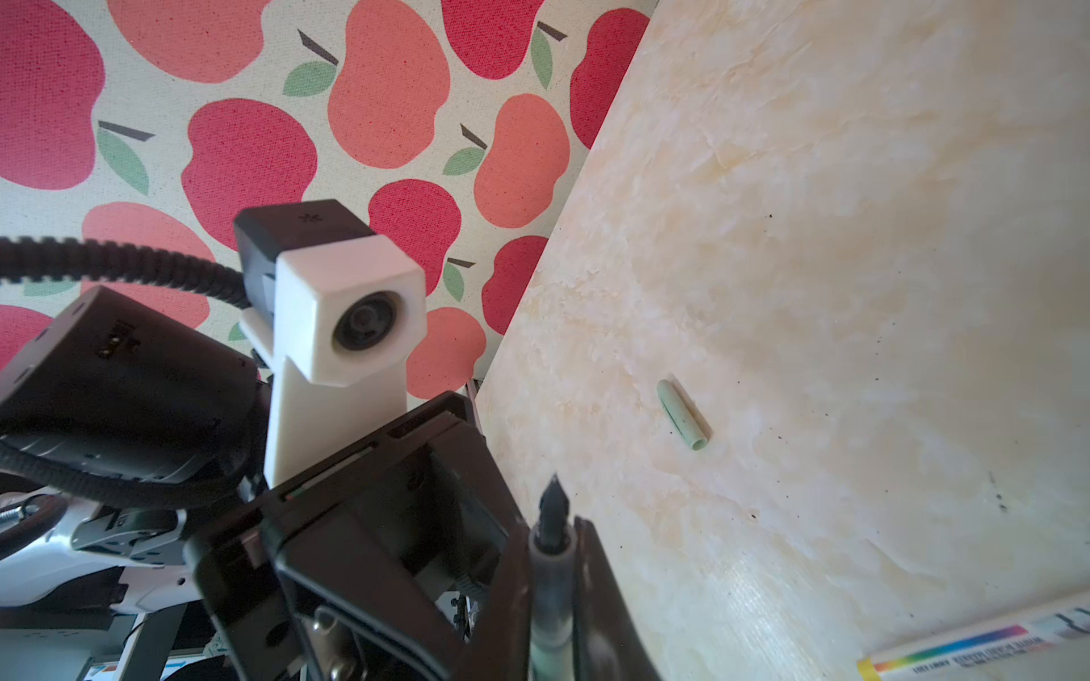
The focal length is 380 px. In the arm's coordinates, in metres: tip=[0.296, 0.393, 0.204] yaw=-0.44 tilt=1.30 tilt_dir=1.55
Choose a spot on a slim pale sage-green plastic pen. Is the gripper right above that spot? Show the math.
Slim pale sage-green plastic pen: at (551, 580)
Going straight down, the gripper lands at: (870, 568)
Error right in the image ~ 0.013 m (measured parallel to the ground, though from here the point appears left of the landing spot)
Error up in the image ~ -0.008 m
Image right, in the arm's axes = (cos(yaw), sin(yaw)) = (cos(-0.44), sin(-0.44)) = (0.905, -0.426)
Image up, in the arm's axes = (-sin(yaw), cos(yaw)) = (0.426, 0.905)
Move = error right * image right + error up * image up = 0.013 * (0.905, -0.426) + (-0.008) * (0.426, 0.905) = (0.008, -0.013) m
Goal = tip + move = (0.296, 0.393) + (0.008, -0.013) = (0.304, 0.380) m
Length of the move = sqrt(0.008**2 + (-0.013)**2) = 0.015 m
Lined up (within 0.02 m)? 0.015 < 0.02, so yes
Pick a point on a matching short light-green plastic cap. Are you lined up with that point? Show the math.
Matching short light-green plastic cap: at (682, 413)
Going straight down, the gripper lands at: (870, 568)
Error right in the image ~ -0.079 m
Error up in the image ~ 0.099 m
Image right, in the arm's axes = (cos(yaw), sin(yaw)) = (cos(-0.44), sin(-0.44)) = (0.905, -0.426)
Image up, in the arm's axes = (-sin(yaw), cos(yaw)) = (0.426, 0.905)
Move = error right * image right + error up * image up = -0.079 * (0.905, -0.426) + 0.099 * (0.426, 0.905) = (-0.029, 0.123) m
Goal = tip + move = (0.296, 0.393) + (-0.029, 0.123) = (0.267, 0.516) m
Length of the move = sqrt((-0.029)**2 + 0.123**2) = 0.126 m
Lined up (within 0.02 m)? 0.126 >= 0.02, so no
